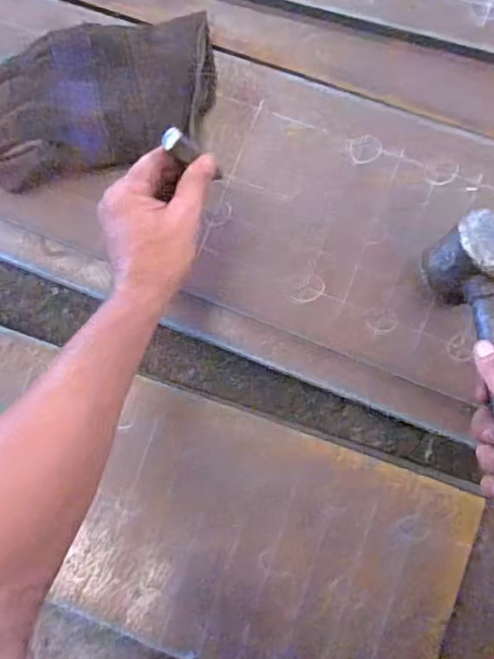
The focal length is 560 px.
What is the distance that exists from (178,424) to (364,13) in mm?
415

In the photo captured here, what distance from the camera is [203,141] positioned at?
513 millimetres

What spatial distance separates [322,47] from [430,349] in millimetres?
302

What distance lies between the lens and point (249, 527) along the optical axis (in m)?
0.495

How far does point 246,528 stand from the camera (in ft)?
1.623

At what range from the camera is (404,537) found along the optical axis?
0.479 meters

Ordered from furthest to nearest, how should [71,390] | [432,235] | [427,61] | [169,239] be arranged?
[427,61] → [432,235] → [169,239] → [71,390]

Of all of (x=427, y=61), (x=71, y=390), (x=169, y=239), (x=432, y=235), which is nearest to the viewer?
(x=71, y=390)

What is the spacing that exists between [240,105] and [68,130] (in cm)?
15.7

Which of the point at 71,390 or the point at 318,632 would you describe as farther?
the point at 318,632

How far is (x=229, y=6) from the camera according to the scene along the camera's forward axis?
539 mm

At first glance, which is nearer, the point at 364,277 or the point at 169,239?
the point at 169,239

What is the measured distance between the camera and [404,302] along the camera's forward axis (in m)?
0.468

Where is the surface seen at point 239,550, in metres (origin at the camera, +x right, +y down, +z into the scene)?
(-0.006, 0.197, 0.494)

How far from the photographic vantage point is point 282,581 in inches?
18.95

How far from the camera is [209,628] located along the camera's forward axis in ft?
1.594

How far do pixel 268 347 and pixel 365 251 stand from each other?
0.118 m

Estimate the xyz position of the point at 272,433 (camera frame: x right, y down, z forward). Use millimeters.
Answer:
(22, 93, 496)

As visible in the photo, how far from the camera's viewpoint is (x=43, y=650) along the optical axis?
2.016 ft

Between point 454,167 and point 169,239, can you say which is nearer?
point 169,239

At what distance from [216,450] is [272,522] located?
0.079 m

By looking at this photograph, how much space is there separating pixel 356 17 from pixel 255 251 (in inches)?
9.40

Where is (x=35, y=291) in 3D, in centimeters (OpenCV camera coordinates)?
(-25.8, -4.6, 67.7)
